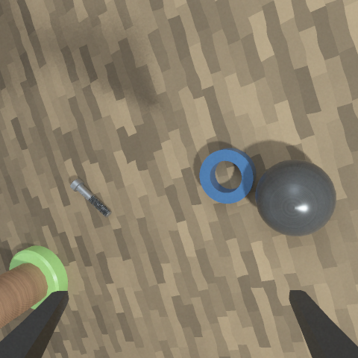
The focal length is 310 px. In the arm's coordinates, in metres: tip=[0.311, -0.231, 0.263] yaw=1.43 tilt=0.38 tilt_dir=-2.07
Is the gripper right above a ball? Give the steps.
Ball: pixel (295, 198)
Where the gripper would land: (258, 186)
Offset right in the image ≈ 0.038 m
Offset up in the image ≈ 0.007 m, ignoring height (the point only appears below the landing spot because of the viewpoint)
Image right, in the arm's axes = (cos(yaw), sin(yaw)) = (cos(1.43), sin(1.43)) = (0.140, 0.990)
Image up, in the arm's axes = (-sin(yaw), cos(yaw)) = (-0.990, 0.140)
Move = offset right × image right + offset up × image up = 0.038 × (0.140, 0.990) + 0.007 × (-0.990, 0.140) = (-0.002, 0.039) m
Goal = tip + move = (0.311, -0.231) + (-0.002, 0.039) = (0.309, -0.192) m
Distance to move = √((-0.002)² + 0.039²) = 0.039 m
Lined up (within 0.02 m)? 0.039 ≥ 0.02, so no
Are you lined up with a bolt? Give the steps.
Bolt: pixel (89, 197)
Where the gripper would land: (258, 186)
Offset right in the image ≈ -0.199 m
Offset up in the image ≈ -0.025 m
Image right, in the arm's axes = (cos(yaw), sin(yaw)) = (cos(1.43), sin(1.43)) = (0.140, 0.990)
Image up, in the arm's axes = (-sin(yaw), cos(yaw)) = (-0.990, 0.140)
Move = offset right × image right + offset up × image up = -0.199 × (0.140, 0.990) + (-0.025) × (-0.990, 0.140) = (-0.003, -0.201) m
Goal = tip + move = (0.311, -0.231) + (-0.003, -0.201) = (0.308, -0.432) m
Distance to move = √((-0.003)² + (-0.201)²) = 0.201 m
Lined up (within 0.02 m)? 0.201 ≥ 0.02, so no
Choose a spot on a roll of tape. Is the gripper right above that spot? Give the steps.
Roll of tape: pixel (216, 186)
Where the gripper would land: (258, 186)
Offset right in the image ≈ -0.040 m
Offset up in the image ≈ 0.000 m
Image right, in the arm's axes = (cos(yaw), sin(yaw)) = (cos(1.43), sin(1.43)) = (0.140, 0.990)
Image up, in the arm's axes = (-sin(yaw), cos(yaw)) = (-0.990, 0.140)
Move = offset right × image right + offset up × image up = -0.040 × (0.140, 0.990) + 0.000 × (-0.990, 0.140) = (-0.006, -0.040) m
Goal = tip + move = (0.311, -0.231) + (-0.006, -0.040) = (0.305, -0.271) m
Distance to move = √((-0.006)² + (-0.040)²) = 0.040 m
Lined up (within 0.02 m)? 0.040 ≥ 0.02, so no
